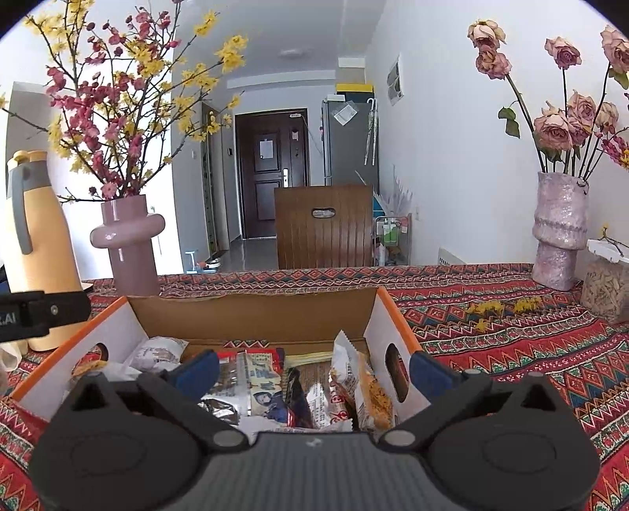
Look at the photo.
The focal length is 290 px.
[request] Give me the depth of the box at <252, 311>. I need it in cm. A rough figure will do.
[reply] Depth: 33 cm.
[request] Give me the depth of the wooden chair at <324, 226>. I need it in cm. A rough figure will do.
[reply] Depth: 113 cm.
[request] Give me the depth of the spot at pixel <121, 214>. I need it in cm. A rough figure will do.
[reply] Depth: 41 cm.
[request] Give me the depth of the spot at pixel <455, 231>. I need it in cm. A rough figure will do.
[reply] Depth: 126 cm.
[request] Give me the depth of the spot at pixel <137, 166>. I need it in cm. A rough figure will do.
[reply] Depth: 40 cm.
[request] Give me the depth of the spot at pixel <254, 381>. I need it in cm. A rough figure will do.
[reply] Depth: 22 cm.
